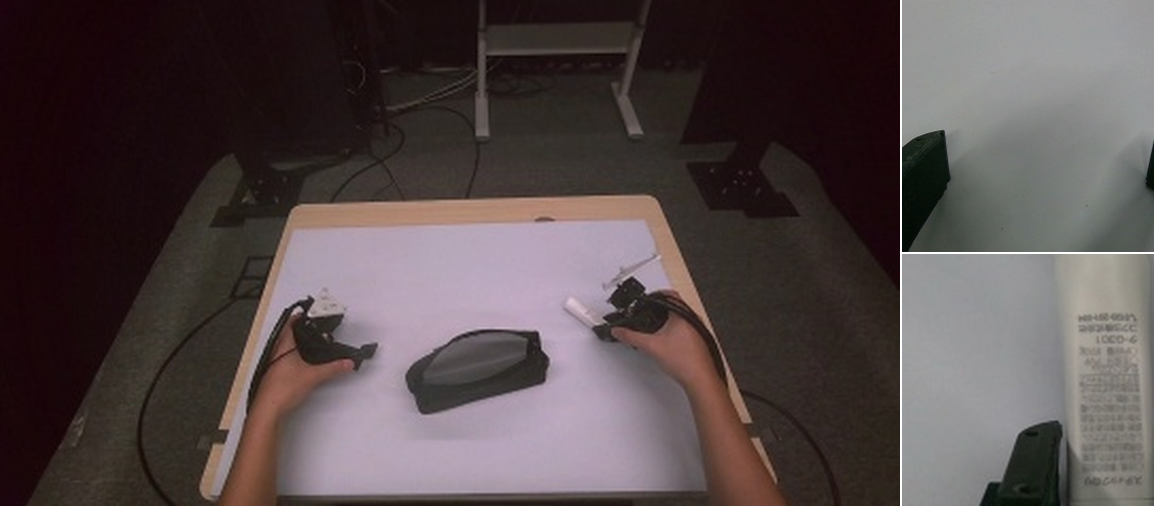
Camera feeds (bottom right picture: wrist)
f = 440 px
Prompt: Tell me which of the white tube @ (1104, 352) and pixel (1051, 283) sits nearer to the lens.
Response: the white tube @ (1104, 352)

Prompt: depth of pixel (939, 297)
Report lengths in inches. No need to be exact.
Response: ~5 inches

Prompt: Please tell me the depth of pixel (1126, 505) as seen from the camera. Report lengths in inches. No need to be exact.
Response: ~3 inches

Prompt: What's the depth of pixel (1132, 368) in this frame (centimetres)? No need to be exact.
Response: ~8 centimetres

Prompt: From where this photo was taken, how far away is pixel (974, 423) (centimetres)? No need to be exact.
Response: ~12 centimetres

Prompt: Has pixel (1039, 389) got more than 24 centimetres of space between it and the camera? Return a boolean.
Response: false

